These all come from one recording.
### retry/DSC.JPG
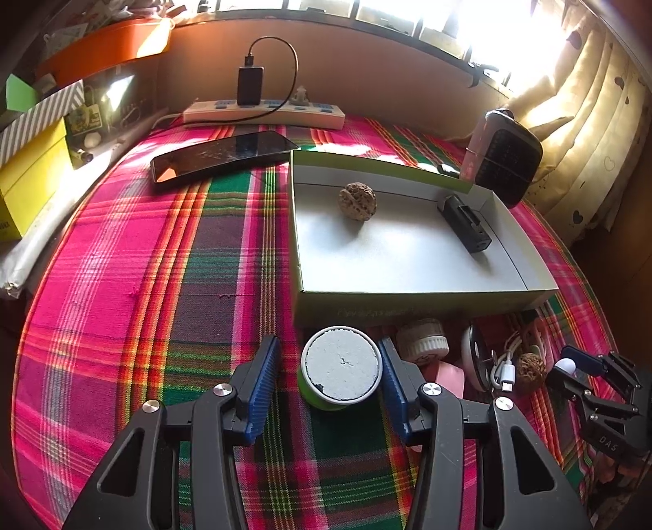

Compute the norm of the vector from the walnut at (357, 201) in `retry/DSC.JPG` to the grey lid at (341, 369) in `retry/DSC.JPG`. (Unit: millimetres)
That's roughly 129 mm.
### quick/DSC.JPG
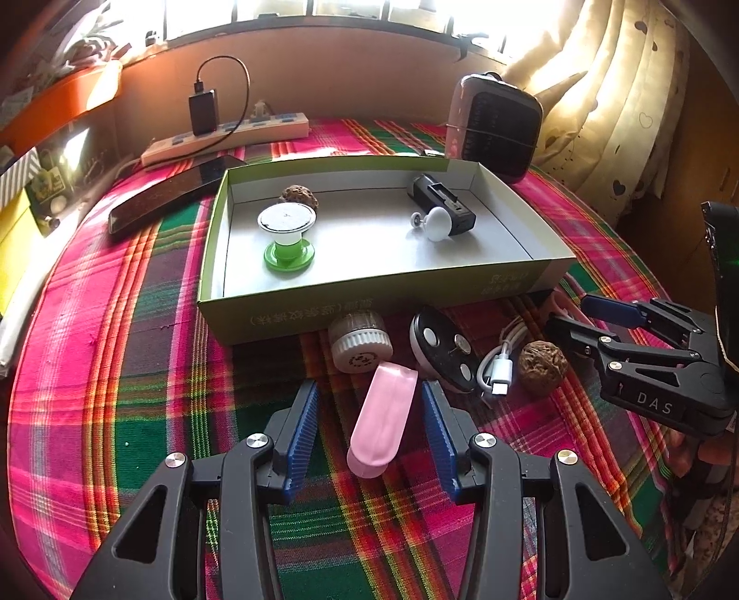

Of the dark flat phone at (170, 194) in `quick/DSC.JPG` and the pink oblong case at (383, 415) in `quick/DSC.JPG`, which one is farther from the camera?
The dark flat phone is the farther one.
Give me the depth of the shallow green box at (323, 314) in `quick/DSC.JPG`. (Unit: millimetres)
About 136 mm from the camera.
